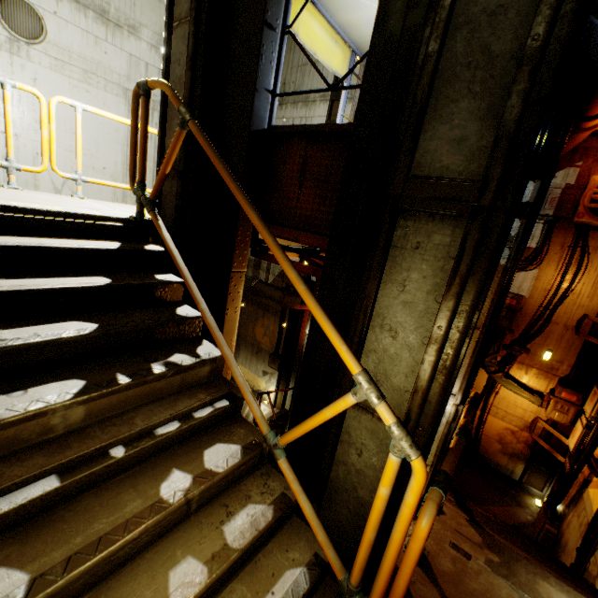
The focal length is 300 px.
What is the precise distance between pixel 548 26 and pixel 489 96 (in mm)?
316

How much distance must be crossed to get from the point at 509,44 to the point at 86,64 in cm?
952

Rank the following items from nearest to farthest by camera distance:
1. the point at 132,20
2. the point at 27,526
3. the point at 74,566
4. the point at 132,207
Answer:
the point at 74,566 < the point at 27,526 < the point at 132,207 < the point at 132,20

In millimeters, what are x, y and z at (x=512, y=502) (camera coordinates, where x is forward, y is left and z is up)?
(6691, -4778, -4548)

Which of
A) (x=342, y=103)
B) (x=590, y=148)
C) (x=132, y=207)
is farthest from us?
(x=590, y=148)

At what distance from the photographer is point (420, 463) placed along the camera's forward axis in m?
1.59

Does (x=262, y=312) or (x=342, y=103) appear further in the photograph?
(x=262, y=312)

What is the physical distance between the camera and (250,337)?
12.8 m

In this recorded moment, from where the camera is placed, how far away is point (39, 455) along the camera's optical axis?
170 cm

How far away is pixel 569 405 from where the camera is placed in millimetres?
6289

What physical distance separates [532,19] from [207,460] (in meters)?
3.21

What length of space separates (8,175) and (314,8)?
483 cm

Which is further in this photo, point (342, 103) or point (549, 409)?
point (549, 409)

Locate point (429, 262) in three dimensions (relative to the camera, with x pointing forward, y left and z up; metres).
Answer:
(1.88, -0.82, 0.23)

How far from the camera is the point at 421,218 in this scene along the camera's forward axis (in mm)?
1882

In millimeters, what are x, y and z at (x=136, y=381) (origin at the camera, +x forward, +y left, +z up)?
(2141, 1161, -592)

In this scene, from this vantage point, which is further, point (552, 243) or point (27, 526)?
point (552, 243)

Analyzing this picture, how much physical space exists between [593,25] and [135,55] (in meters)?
9.55

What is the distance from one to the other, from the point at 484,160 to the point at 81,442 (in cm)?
288

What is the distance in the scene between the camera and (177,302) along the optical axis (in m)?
3.10

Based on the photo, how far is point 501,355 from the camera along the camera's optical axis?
7.30 m

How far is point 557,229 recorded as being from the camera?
646 centimetres

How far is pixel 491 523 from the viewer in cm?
380
